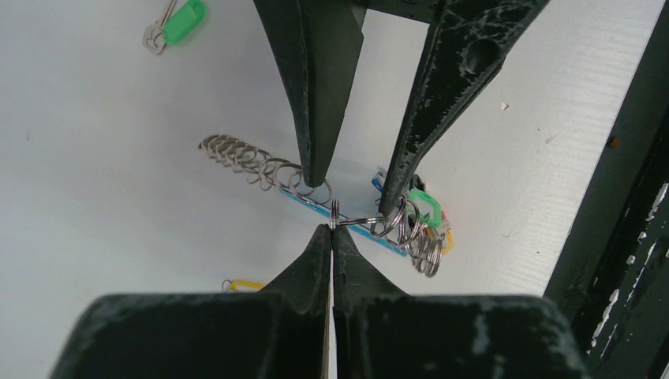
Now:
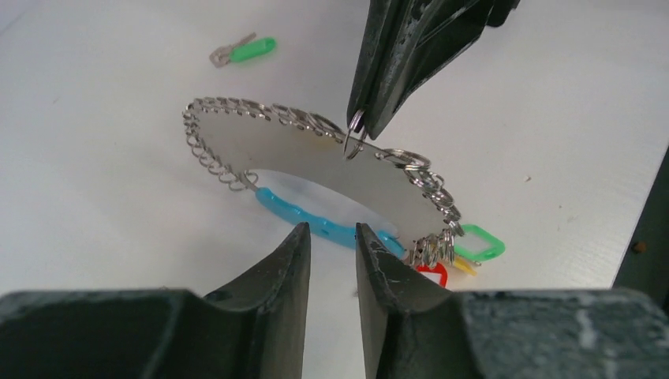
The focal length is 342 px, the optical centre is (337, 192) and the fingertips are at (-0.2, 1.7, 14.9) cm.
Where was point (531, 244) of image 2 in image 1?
[513, 172]
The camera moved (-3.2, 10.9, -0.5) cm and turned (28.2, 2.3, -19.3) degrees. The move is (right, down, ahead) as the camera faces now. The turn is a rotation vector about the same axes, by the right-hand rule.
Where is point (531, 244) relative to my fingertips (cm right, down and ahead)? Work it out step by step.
In image 1: (513, 172)
Lens distortion: small
Without the rotation = (513, 172) rotated by (-28.2, -2.3, 19.3) degrees = (486, 414)
Parallax in y = 414 - 244 = 170 px
Pixels from centre = 414 - 192 = 222 px
Depth = (focal length * move down - pixels from centre * move ahead) / parallax = (342 * 10.9 - 222 * (-0.5)) / 170 = (3727.8 - (-111)) / 170 = 3838.8 / 170 = 22.6 cm
Right of the camera ~ 13.0 cm
Down from the camera ~ 3.5 cm
Offset = (right, down, depth) - fingertips = (13.0, 3.5, 22.6) - (-0.2, 1.7, 14.9) = (13.2, 1.8, 7.7) cm
Would the fingertips close on that exact spot? no
